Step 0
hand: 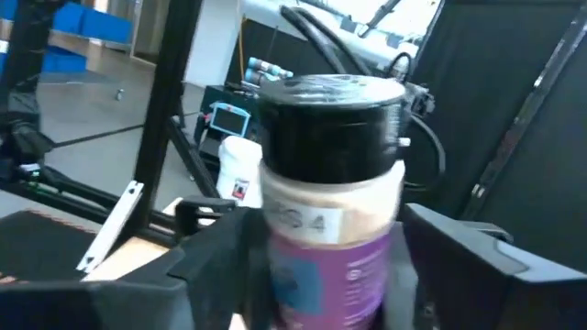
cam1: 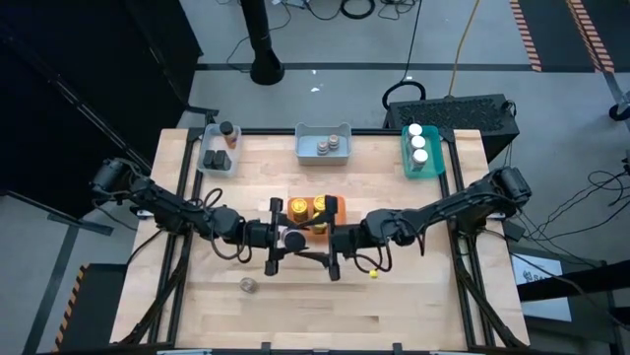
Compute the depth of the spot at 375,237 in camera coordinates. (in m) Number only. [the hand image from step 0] 0.09
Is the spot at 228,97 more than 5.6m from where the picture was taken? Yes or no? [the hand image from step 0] no
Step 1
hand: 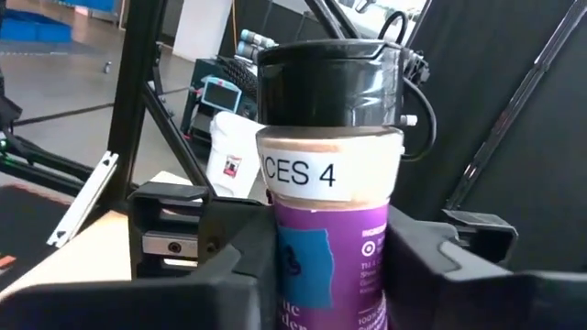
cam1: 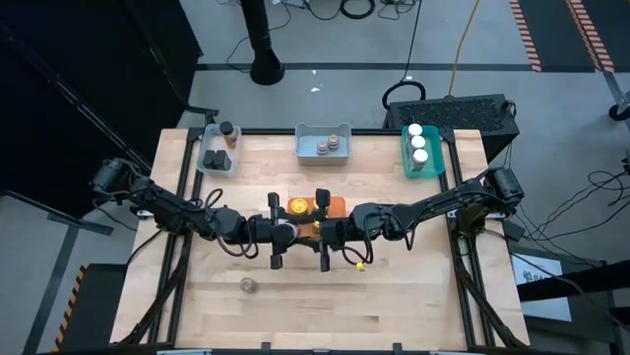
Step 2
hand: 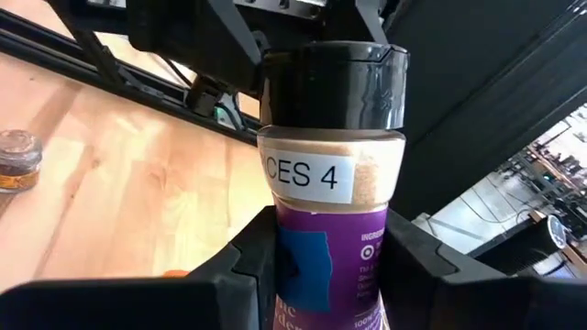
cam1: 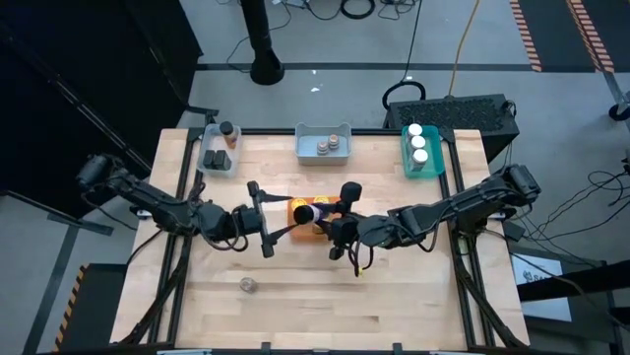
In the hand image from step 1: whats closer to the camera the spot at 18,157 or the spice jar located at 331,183 spice jar located at 331,183
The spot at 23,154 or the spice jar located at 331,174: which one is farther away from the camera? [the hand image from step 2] spot at 23,154
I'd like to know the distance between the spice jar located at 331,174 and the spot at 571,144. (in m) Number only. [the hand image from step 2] 5.25
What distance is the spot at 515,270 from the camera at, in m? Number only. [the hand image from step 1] 1.13
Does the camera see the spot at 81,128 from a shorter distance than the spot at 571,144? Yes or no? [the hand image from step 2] yes
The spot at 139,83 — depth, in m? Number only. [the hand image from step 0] 4.27
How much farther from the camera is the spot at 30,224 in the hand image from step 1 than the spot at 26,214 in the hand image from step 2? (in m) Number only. 0.13
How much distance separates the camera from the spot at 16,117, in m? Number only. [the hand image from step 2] 0.35
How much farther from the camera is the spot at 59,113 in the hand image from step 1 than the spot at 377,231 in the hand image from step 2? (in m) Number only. 2.18
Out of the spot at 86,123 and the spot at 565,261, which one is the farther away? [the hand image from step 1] spot at 86,123
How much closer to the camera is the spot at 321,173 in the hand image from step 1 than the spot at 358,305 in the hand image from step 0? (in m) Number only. 0.03
